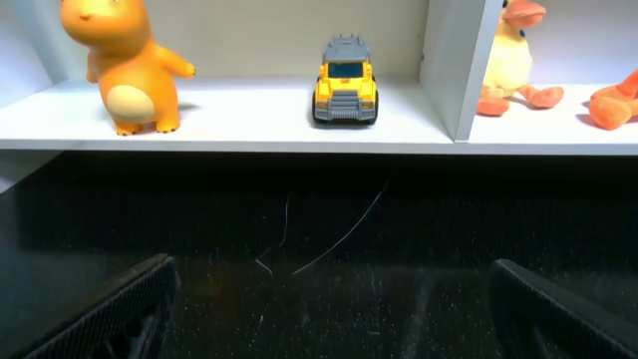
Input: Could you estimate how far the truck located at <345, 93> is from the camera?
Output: About 11.5 inches
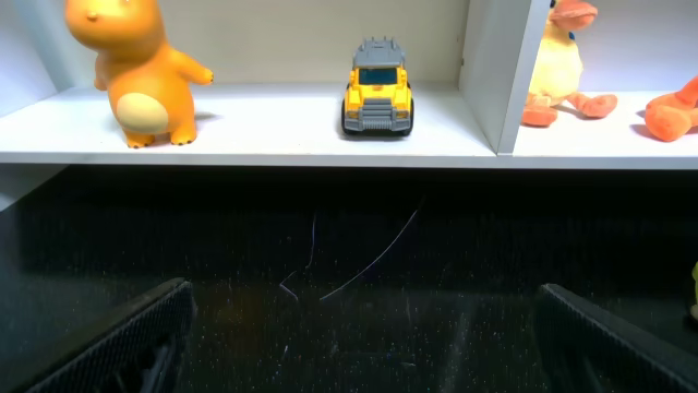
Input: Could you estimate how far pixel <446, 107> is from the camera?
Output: About 14.7 inches
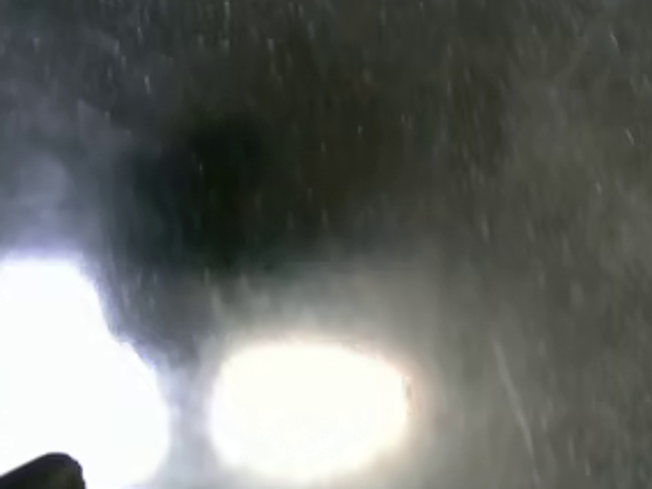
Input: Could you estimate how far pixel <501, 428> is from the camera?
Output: About 9.4 inches
